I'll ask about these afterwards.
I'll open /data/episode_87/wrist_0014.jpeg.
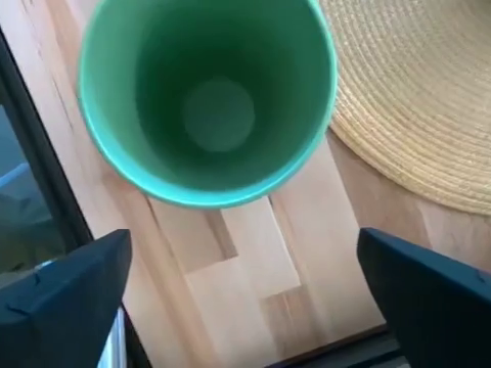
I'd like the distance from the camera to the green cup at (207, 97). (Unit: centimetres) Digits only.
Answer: 23.1
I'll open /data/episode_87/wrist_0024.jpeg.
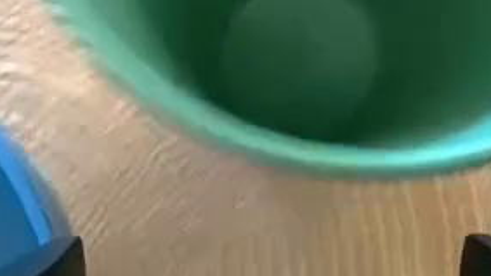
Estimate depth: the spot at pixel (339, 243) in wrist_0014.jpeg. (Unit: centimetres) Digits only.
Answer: 24.9
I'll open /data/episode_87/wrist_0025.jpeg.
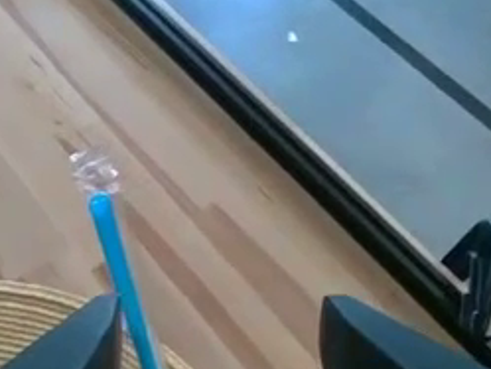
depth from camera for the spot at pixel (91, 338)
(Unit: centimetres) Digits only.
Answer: 8.4
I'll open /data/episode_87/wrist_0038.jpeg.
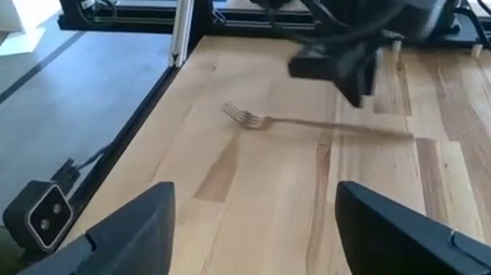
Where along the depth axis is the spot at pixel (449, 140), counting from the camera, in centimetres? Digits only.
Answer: 44.5
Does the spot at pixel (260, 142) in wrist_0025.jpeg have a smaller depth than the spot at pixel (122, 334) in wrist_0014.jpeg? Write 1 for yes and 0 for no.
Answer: 0
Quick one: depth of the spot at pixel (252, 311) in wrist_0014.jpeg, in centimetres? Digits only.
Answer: 25.1
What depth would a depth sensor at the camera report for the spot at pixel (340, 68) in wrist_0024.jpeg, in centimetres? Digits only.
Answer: 19.2
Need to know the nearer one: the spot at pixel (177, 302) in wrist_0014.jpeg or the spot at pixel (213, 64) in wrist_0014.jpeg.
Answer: spot at pixel (213, 64) in wrist_0014.jpeg
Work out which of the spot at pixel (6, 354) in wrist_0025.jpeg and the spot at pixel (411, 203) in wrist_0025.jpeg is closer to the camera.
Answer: spot at pixel (6, 354) in wrist_0025.jpeg
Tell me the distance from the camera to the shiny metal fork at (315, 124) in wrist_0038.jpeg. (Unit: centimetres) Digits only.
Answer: 47.7
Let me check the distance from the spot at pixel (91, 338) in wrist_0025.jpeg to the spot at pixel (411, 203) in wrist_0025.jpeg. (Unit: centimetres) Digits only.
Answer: 174.2
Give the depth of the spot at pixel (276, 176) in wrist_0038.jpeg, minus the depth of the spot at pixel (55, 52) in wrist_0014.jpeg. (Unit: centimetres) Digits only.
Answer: 19.3
